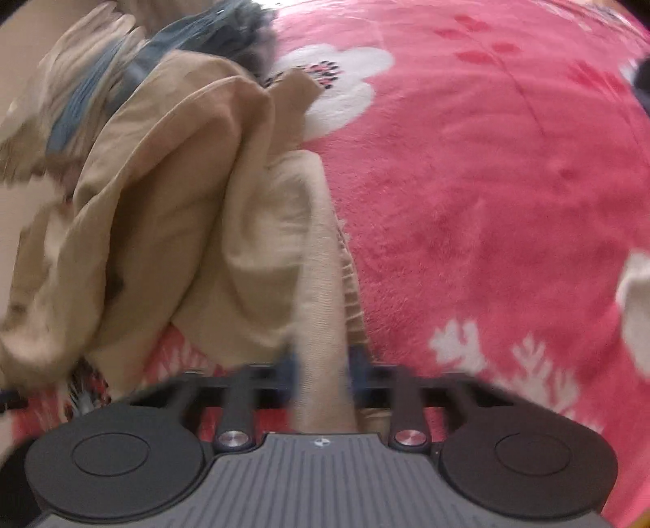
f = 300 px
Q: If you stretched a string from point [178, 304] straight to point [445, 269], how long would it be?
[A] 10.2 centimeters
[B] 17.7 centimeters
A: [B] 17.7 centimeters
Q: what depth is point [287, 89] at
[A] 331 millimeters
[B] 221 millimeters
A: [B] 221 millimeters
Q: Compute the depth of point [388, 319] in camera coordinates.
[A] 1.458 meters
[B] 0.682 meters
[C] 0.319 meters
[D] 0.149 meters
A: [D] 0.149 meters
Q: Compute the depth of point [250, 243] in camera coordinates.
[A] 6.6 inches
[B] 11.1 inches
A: [A] 6.6 inches
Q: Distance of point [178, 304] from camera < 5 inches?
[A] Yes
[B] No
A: [B] No
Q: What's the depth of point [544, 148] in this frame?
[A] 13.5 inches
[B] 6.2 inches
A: [B] 6.2 inches
